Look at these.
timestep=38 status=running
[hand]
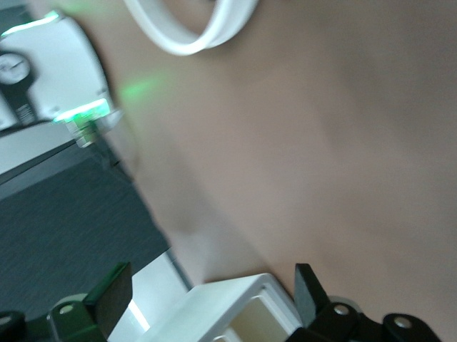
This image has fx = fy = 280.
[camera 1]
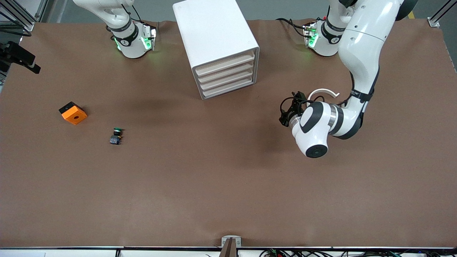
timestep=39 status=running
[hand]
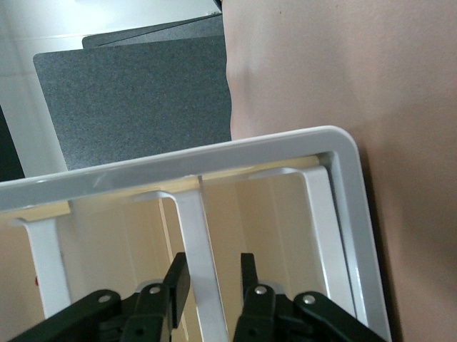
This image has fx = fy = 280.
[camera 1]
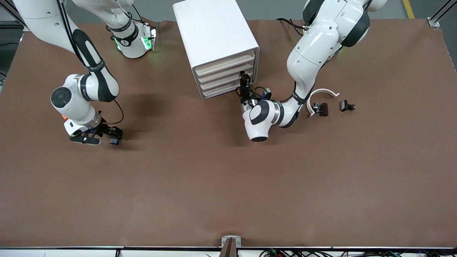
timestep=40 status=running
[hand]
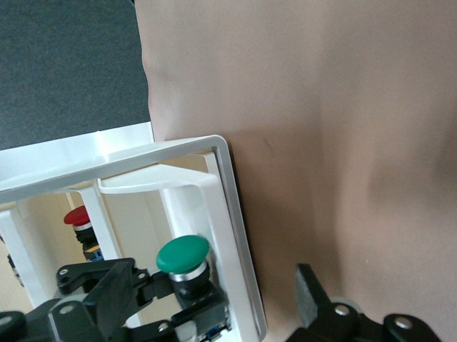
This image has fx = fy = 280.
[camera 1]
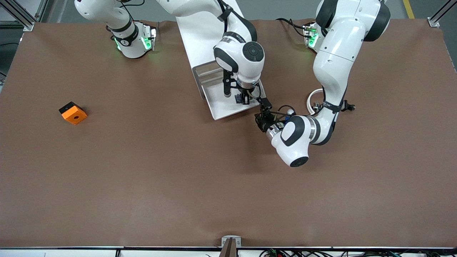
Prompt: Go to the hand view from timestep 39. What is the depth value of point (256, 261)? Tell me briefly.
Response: About 17.8cm.

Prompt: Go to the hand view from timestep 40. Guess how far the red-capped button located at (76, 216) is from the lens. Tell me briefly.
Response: 29.9cm from the camera.

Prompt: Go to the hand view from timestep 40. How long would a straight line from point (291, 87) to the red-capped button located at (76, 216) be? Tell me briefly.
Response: It's about 25.7cm.

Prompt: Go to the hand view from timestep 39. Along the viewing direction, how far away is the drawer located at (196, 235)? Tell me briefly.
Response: Roughly 12.9cm from the viewpoint.

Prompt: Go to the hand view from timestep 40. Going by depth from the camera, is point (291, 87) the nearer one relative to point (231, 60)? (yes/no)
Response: Yes.

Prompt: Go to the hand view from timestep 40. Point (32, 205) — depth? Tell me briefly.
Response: About 28.6cm.

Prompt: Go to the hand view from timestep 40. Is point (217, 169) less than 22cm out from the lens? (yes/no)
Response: No.

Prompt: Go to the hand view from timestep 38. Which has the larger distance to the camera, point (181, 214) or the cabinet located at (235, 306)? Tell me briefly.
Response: That's point (181, 214).

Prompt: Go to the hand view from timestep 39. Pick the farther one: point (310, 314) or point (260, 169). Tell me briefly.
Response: The more distant is point (260, 169).

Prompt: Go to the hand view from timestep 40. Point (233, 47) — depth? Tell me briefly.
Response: Depth: 26.2cm.

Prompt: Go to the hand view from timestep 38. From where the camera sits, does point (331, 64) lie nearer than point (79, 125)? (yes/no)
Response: Yes.

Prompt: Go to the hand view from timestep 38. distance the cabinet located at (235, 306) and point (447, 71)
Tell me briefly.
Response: Estimated: 30.4cm.

